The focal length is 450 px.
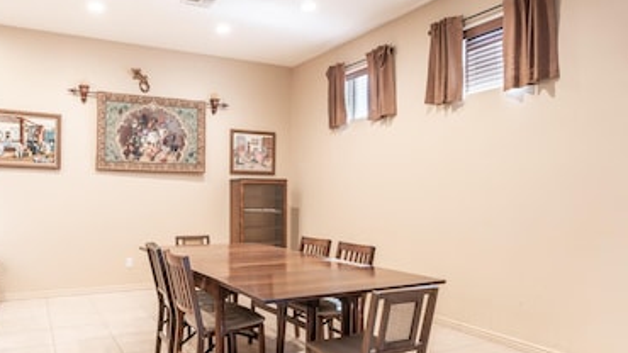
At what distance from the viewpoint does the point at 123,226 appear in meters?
5.35

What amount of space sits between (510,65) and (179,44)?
3707 millimetres

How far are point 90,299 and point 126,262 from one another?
654mm

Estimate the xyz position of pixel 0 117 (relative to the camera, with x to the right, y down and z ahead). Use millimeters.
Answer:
(-3466, -652, 4600)

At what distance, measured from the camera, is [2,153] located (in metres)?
4.59

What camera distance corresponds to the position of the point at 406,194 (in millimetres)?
4820

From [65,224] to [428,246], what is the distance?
402 cm

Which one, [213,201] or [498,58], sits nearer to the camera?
[498,58]

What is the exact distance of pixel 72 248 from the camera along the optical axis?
4.98 metres

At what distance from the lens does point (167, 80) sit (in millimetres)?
5702

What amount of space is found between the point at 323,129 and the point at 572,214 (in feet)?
10.6

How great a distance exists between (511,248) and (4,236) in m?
5.03

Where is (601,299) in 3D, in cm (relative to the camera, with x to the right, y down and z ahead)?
(188, 83, 332)

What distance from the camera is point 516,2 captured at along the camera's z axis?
12.6 ft

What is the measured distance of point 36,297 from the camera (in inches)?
185

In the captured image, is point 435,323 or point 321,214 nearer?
point 435,323

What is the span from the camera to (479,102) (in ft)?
13.7

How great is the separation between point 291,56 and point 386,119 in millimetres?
1904

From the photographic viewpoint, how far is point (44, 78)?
489cm

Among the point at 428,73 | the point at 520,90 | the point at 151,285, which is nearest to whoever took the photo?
the point at 520,90

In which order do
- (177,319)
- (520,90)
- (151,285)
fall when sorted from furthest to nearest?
(151,285) → (520,90) → (177,319)

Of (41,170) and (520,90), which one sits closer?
(520,90)

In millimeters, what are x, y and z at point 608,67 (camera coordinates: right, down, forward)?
(1895, -709, 3354)
